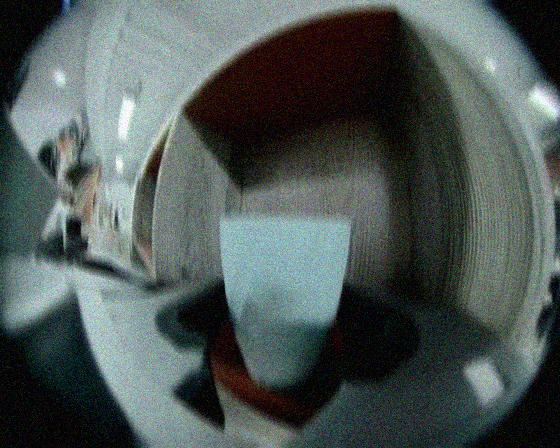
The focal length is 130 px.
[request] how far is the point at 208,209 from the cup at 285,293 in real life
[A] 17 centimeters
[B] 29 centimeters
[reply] A
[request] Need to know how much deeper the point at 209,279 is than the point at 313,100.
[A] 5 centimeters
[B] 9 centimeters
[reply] A
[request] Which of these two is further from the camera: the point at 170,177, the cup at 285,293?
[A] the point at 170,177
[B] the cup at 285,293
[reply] A
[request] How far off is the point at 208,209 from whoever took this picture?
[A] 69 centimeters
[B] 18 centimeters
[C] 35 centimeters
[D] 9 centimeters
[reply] B
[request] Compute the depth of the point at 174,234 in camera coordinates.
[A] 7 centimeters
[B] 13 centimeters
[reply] B
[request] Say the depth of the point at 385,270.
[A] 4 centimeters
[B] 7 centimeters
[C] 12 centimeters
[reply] C
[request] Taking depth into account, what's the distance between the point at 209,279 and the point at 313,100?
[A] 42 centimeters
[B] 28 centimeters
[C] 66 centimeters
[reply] B
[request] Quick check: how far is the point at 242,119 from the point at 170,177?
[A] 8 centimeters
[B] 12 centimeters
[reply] B
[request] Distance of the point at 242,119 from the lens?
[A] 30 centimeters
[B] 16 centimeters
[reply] B
